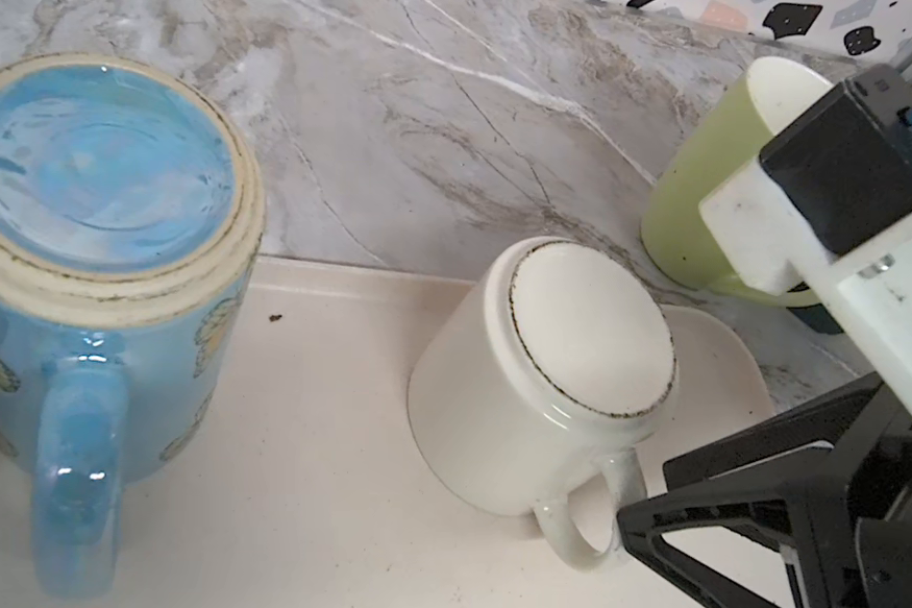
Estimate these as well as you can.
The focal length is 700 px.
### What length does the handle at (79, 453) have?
A ruler laid along the handle at (79, 453) would read about 60 millimeters.

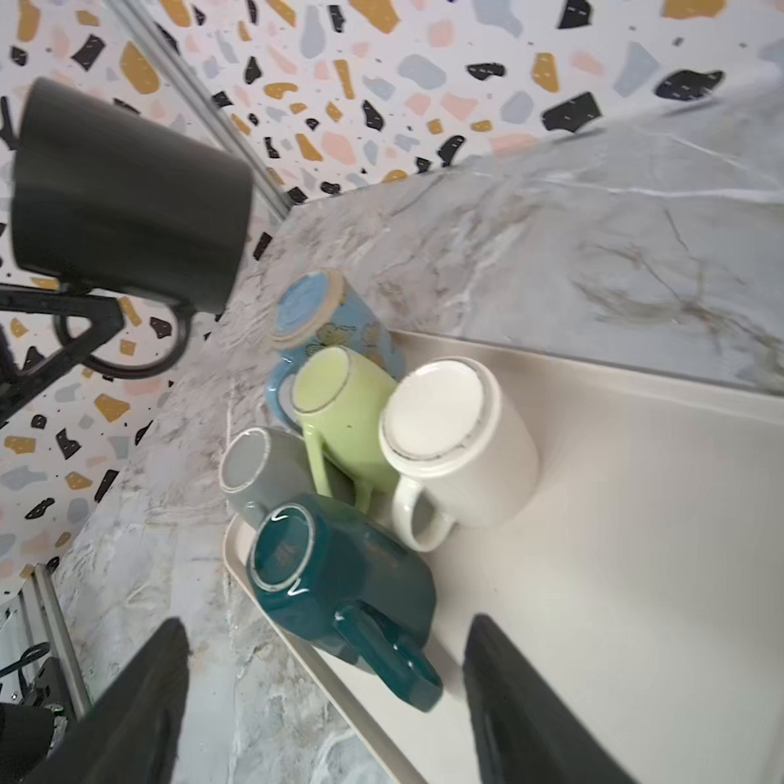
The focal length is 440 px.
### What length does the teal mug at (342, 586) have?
A ruler laid along the teal mug at (342, 586) would read about 127 millimeters.

